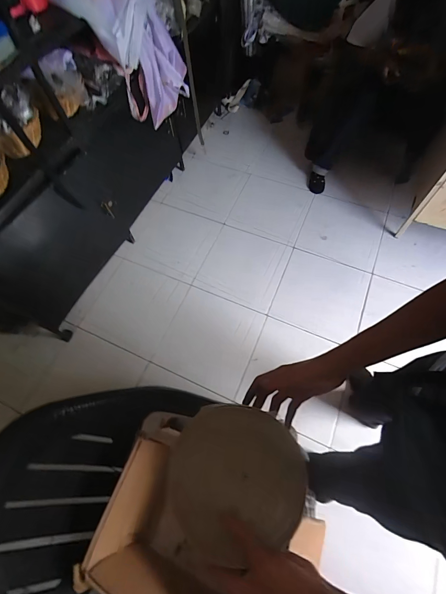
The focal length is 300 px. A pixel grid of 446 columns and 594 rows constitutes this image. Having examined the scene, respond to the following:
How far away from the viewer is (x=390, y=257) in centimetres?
147.3

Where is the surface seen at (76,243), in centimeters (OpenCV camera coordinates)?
(-69.8, -26.2, 142.2)

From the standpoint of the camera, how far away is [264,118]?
190.6cm

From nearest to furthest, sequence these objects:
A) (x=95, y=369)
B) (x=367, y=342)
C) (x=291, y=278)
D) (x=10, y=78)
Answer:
(x=367, y=342), (x=10, y=78), (x=95, y=369), (x=291, y=278)

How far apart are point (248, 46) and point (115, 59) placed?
1087 millimetres

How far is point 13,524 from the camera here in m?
0.65

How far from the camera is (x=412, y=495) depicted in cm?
47.6

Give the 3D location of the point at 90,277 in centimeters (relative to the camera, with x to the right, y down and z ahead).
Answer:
(-65.3, -10.2, 149.0)

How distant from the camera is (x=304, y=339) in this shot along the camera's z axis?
1349 mm

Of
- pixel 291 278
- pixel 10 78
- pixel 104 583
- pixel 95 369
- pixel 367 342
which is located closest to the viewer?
pixel 367 342

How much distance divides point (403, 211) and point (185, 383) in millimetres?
1399

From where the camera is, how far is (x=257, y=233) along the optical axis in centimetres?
156.8

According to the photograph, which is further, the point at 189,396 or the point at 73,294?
the point at 73,294

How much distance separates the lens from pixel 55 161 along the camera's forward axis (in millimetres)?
982

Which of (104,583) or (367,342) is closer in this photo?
(367,342)

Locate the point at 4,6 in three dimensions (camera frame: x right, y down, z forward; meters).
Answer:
(-0.524, -0.698, 0.664)

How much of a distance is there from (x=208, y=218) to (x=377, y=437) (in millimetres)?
1247

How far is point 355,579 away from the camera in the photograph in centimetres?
105.2

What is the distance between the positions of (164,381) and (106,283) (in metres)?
0.57

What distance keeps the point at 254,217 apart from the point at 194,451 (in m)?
1.38

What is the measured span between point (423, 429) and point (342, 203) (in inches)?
56.00

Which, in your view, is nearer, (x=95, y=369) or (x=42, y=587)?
(x=42, y=587)

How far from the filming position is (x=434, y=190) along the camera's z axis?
118.4cm
